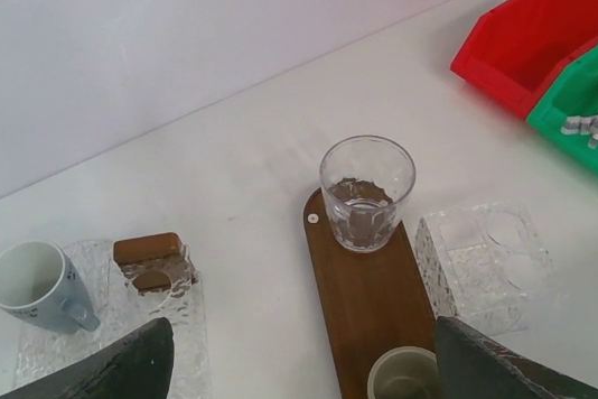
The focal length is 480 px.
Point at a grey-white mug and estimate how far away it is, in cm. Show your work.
Location: (35, 281)
Opposite edges: (31, 323), (65, 255)
Size in the image = √((65 - 31)² + (323 - 255)²) = 76 px
Actual size ≈ 6.6 cm
Depth = focal length × actual size / size in the image = 480 × 6.6 / 76 = 41.7 cm
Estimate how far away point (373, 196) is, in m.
0.494
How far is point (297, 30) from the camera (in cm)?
61.2
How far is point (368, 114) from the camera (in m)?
0.610
